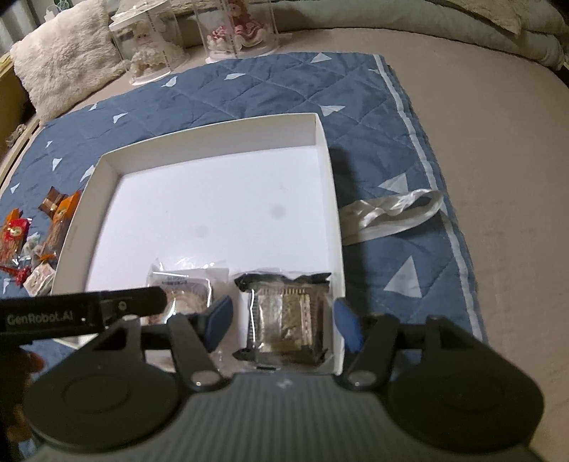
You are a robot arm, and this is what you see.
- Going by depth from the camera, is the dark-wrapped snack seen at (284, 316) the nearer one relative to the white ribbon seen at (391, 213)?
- Yes
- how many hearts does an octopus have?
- an octopus has three hearts.
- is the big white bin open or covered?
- open, no lid on it
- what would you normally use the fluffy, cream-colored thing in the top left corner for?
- it looks like a pillow or cushion, so it's for resting on or leaning against.
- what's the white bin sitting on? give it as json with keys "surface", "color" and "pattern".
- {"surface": "quilted fabric mat", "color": "blue", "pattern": "white triangles"}
